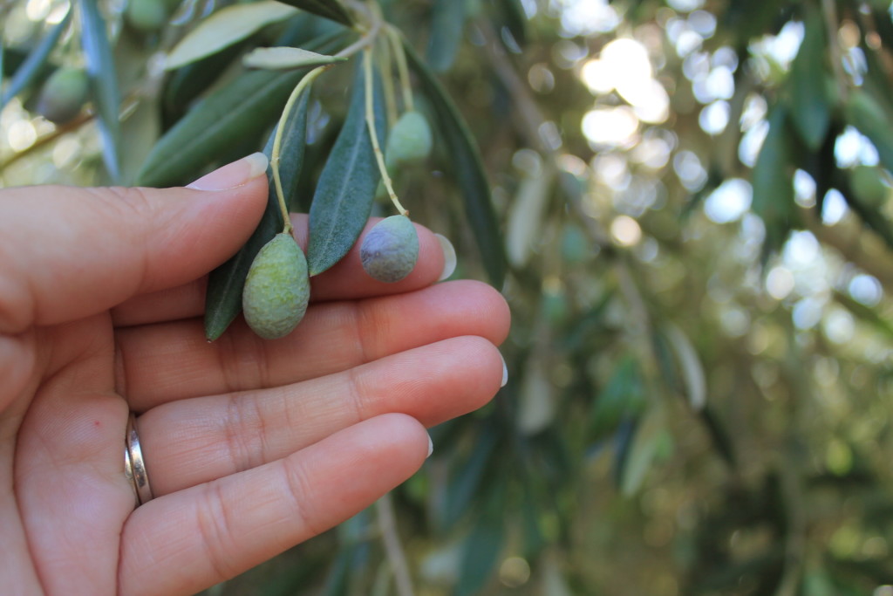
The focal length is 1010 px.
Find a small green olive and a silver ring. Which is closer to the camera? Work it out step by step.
Small green olive: pixel (276, 289), depth ≈ 18.9 cm
Silver ring: pixel (136, 462), depth ≈ 22.7 cm
Depths: 18.9 < 22.7
Closer: small green olive
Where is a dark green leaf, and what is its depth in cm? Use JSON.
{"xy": [265, 229], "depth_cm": 20.4}
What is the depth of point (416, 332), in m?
0.225
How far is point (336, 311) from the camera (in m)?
0.227
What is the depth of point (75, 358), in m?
0.223
